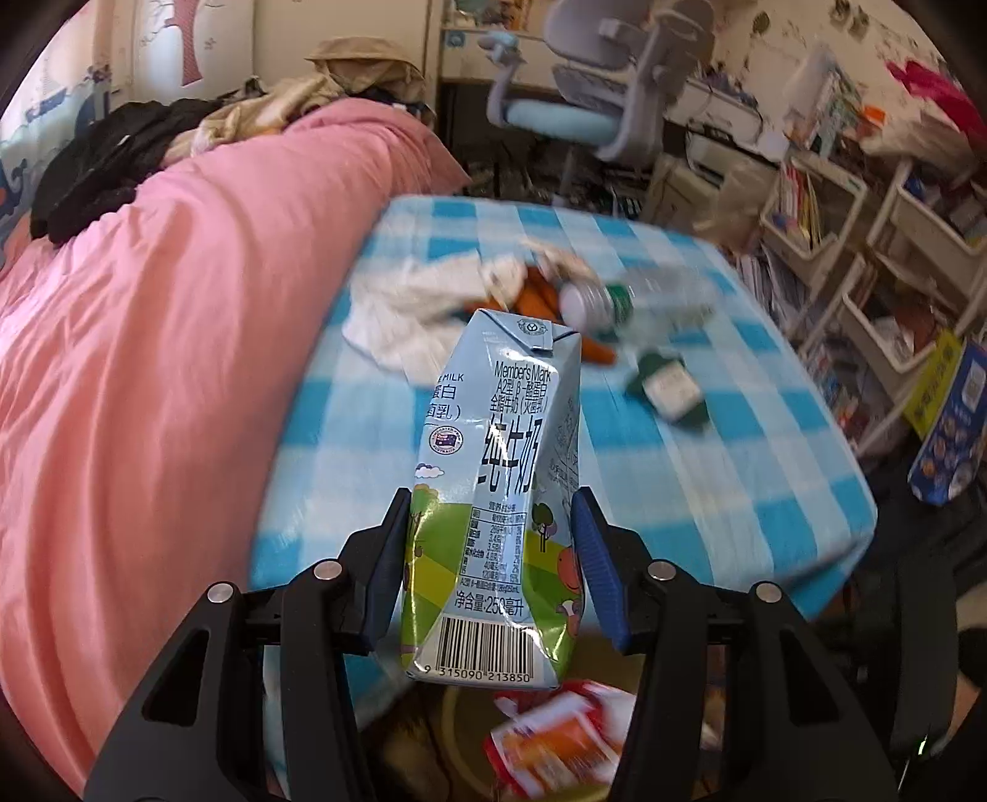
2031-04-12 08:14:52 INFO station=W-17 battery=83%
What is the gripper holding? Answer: A milk carton
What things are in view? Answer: Carton, plastic bottle, swivel chair, pink bedding, clothes, shelves
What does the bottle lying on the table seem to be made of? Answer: Clear plastic
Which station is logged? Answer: W-17
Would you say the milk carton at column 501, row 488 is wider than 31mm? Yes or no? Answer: Yes.
